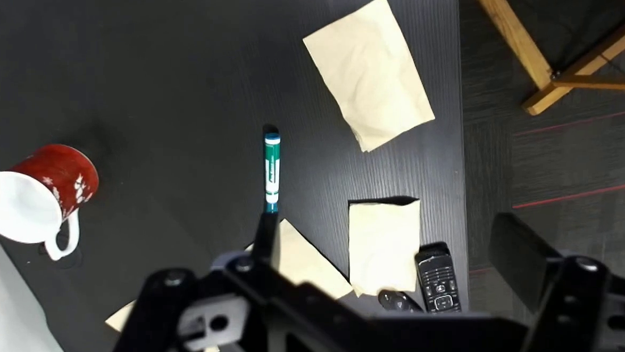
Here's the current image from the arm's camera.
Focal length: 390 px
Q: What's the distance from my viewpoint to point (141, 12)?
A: 17.8 inches
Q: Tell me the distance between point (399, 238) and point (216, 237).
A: 10.9 inches
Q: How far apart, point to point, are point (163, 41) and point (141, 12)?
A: 1.5 inches
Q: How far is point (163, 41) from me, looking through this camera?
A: 18.4 inches
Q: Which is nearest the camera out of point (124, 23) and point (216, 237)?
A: point (124, 23)
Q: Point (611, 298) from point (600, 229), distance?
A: 79.0 inches
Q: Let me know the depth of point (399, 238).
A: 23.4 inches
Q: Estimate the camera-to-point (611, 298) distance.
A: 4.2 inches
